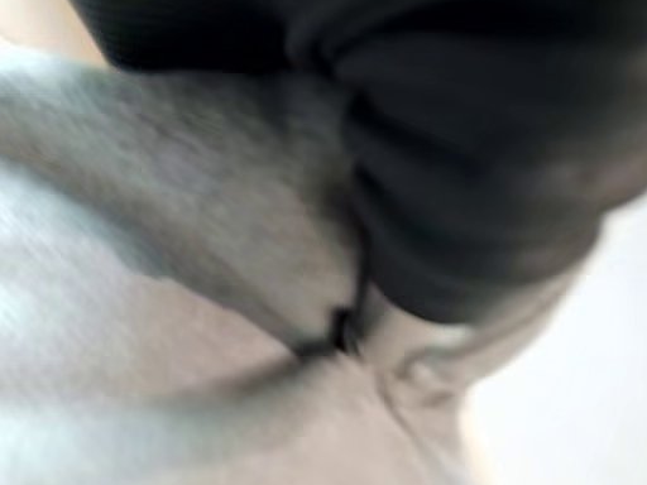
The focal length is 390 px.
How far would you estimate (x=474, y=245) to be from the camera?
0.219ft

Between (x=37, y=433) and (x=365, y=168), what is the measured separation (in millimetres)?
100

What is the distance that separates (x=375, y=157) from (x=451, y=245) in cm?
2.0

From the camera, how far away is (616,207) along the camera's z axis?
0.059 meters

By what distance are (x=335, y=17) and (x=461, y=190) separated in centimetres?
2.8

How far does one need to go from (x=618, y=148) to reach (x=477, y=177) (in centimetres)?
1.5

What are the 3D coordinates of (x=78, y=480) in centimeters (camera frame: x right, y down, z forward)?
(-5.8, 5.7, 8.9)

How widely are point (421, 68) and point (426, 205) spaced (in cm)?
2.2

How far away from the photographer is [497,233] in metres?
0.062

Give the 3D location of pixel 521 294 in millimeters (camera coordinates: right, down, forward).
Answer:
(38, 10, 78)

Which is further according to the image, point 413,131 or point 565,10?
point 413,131

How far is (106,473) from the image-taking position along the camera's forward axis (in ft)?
0.299

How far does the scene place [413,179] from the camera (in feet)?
0.205

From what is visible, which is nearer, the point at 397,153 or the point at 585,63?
the point at 585,63

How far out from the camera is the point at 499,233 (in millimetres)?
62

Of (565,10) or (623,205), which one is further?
(623,205)

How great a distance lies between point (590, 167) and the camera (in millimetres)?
51

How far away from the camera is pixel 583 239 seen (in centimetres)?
6.5

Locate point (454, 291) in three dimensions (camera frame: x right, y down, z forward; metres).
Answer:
(0.026, 0.010, 0.080)

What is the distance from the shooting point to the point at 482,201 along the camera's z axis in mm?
58

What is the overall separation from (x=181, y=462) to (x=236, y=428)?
0.016 metres
